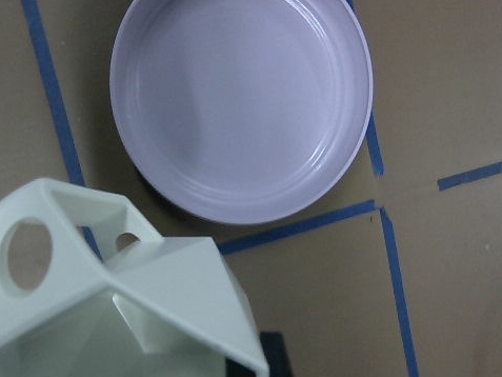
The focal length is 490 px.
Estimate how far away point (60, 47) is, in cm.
33.9
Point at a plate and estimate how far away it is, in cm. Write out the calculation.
Position in the image: (242, 67)
Edges: (111, 83), (372, 83)
Size in pixels = 372 − 111 = 261 px
Actual size ≈ 19.7 cm
Depth = focal length × actual size / size in pixels = 490 × 19.7 / 261 = 37.0 cm
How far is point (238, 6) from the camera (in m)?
0.366
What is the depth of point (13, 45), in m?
0.331
